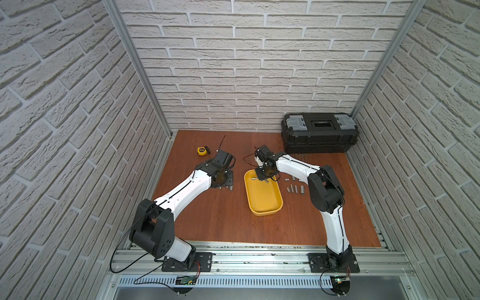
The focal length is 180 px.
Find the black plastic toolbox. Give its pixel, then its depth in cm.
(301, 132), 100.7 cm
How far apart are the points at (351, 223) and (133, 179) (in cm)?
107.8
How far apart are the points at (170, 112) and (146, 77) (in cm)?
24.7
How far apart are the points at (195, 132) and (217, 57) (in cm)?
53.3
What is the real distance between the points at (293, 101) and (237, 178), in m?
0.563
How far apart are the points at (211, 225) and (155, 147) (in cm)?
60.1
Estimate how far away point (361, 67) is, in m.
0.919
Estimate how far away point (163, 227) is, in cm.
42.1
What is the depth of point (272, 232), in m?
0.840
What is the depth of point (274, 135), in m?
1.230
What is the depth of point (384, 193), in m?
0.885
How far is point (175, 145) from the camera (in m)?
1.174
